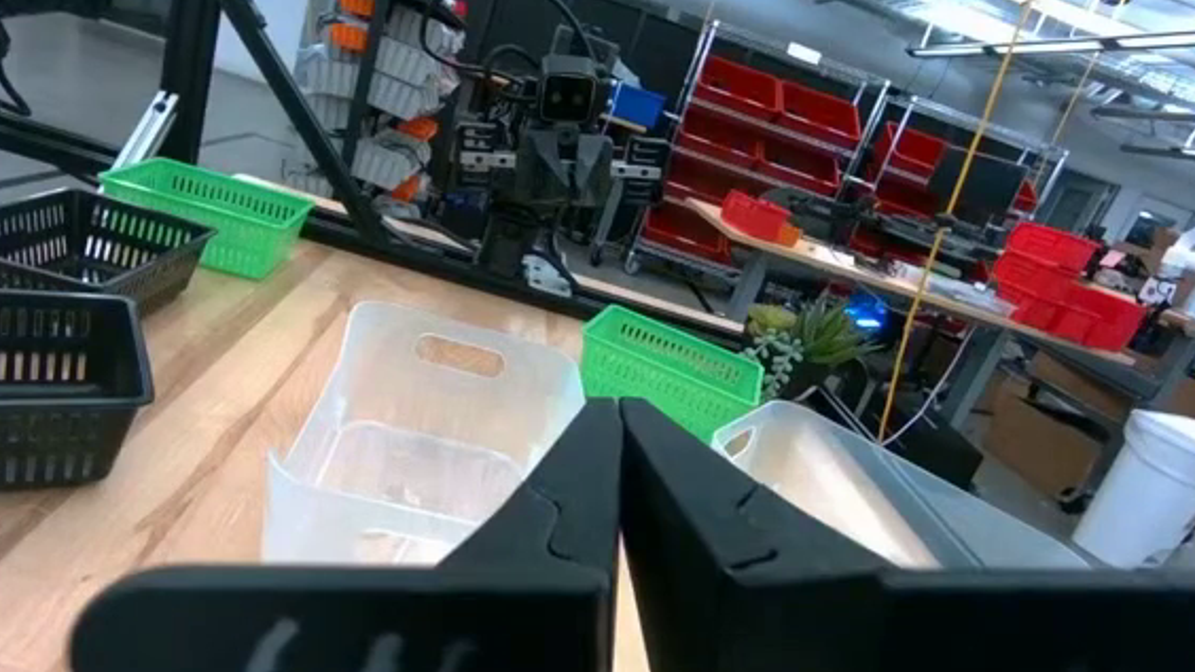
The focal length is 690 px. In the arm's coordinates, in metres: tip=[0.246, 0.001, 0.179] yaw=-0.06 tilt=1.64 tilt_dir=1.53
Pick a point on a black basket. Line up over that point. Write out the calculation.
Black basket: at (9, 384)
Going straight down, the gripper lands: below the image
Offset right in the image ≈ -0.249 m
Offset up in the image ≈ 0.223 m
Image right, in the arm's axes = (cos(yaw), sin(yaw)) = (cos(-0.06), sin(-0.06)) = (0.998, -0.060)
Image up, in the arm's axes = (-sin(yaw), cos(yaw)) = (0.060, 0.998)
Move = offset right * image right + offset up * image up = -0.249 * (0.998, -0.060) + 0.223 * (0.060, 0.998) = (-0.235, 0.237) m
Goal = tip + move = (0.246, 0.001) + (-0.235, 0.237) = (0.011, 0.238) m
Length of the move = sqrt((-0.235)^2 + 0.237^2) = 0.334 m
Lined up before the move (within 0.02 m)? 0.334 >= 0.02, so no
